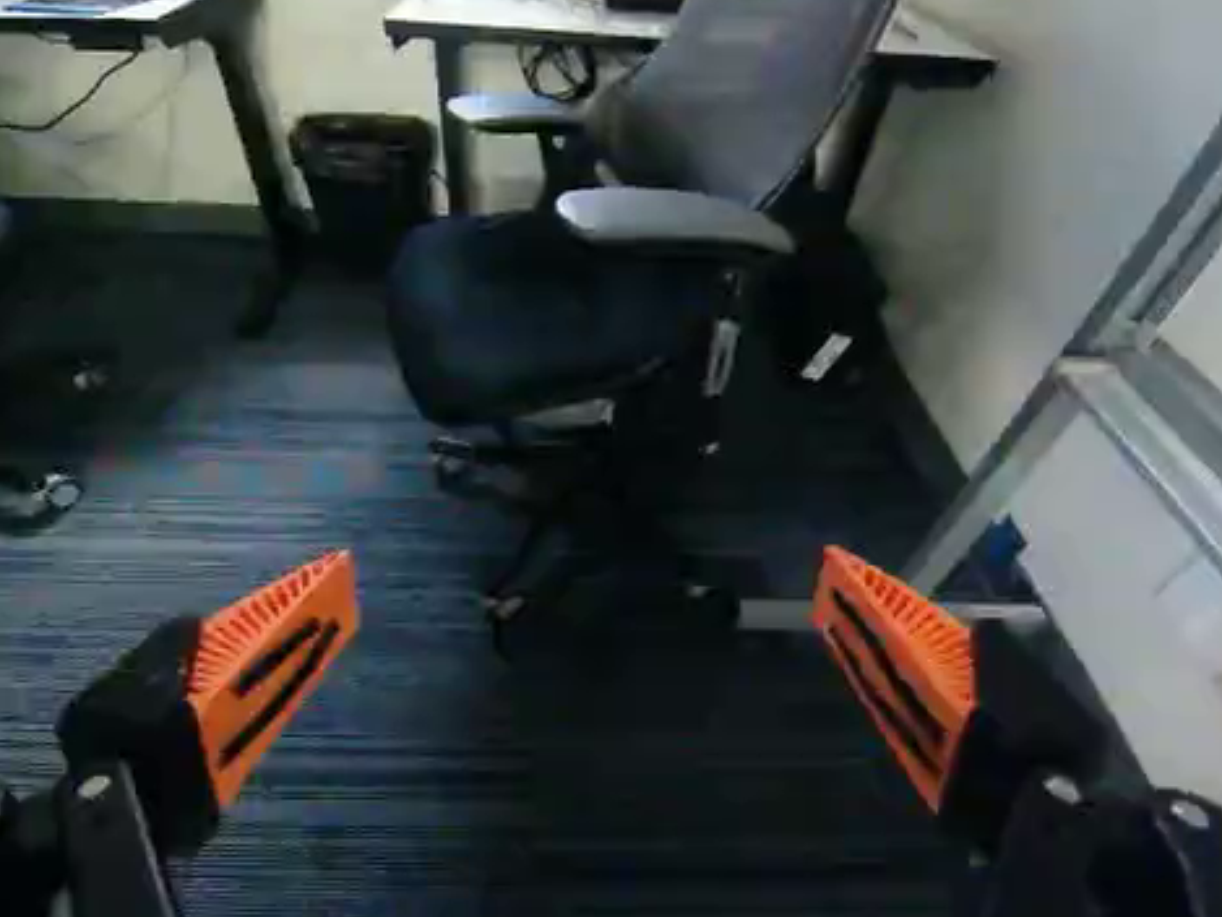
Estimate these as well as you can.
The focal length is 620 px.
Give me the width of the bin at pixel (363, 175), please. 0.33 meters
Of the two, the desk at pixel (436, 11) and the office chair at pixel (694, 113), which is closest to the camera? the office chair
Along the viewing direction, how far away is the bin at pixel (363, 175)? 1.66 meters
